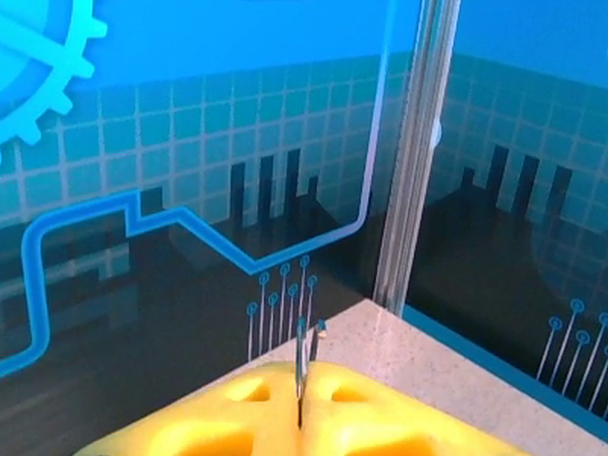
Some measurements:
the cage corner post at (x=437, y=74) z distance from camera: 796 mm
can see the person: No
